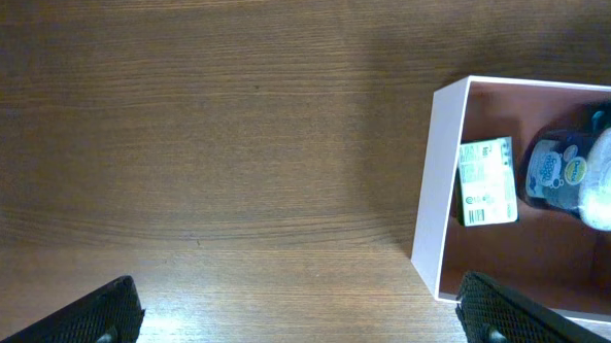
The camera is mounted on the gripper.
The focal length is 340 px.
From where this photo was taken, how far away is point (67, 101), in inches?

15.8 in.

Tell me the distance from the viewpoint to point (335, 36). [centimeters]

36.5 cm.

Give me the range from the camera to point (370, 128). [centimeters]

37.0 cm.

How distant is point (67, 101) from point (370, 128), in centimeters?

36.3 cm.

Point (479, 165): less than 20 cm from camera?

No.

